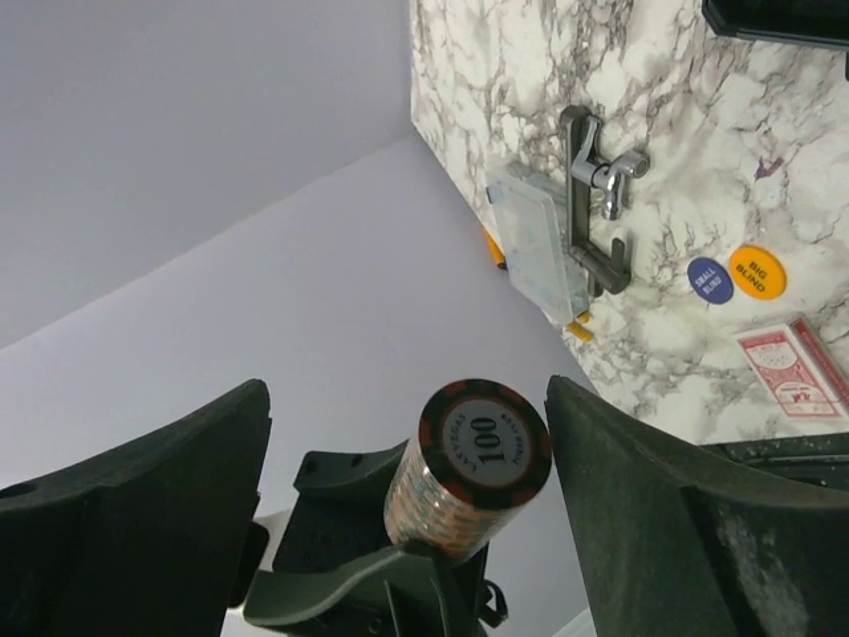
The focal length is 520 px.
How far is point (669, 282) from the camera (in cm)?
53.3
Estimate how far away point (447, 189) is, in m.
0.997
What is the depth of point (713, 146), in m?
0.399
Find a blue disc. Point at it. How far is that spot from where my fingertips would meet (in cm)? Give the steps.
Where the fingertips would meet: pixel (408, 390), depth ~ 14.9 cm
Blue disc: pixel (711, 284), depth ~ 47.4 cm
Forward = object depth - fingertip depth = 47.4 - 14.9 = 32.5 cm
Right of the fingertips ~ 26.6 cm
Down from the fingertips ~ -5.4 cm
Straight-line distance = sqrt(forward**2 + right**2 + down**2) = sqrt(32.5**2 + 26.6**2 + (-5.4)**2) = 42.3 cm
